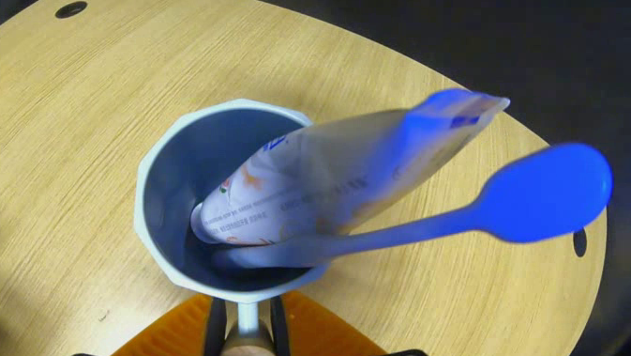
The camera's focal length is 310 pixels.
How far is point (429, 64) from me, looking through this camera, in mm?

335 millimetres from the camera.

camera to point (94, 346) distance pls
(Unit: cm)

Depth: 14.8 centimetres.

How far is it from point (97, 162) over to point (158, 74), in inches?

Roughly 5.0 inches in a straight line.

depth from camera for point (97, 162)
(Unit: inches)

The camera is 8.3 inches from point (97, 162).

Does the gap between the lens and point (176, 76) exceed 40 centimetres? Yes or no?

No

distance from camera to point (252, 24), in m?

It's roughly 0.326 metres from the lens.

